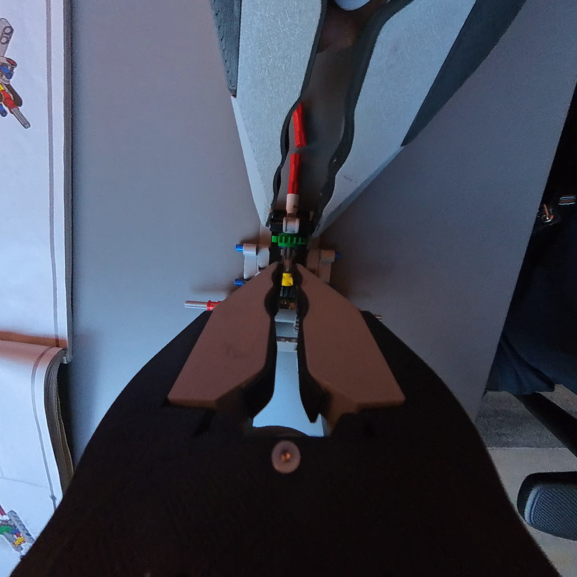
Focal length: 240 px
By my estimate, the point at column 439, row 71 is 8.3 cm from the camera.
Of the point at column 94, row 96 and the point at column 398, row 75, the camera is farther from the point at column 94, row 96.
The difference in camera distance, the point at column 151, row 209 minus the point at column 185, row 373, is 8.9 cm.
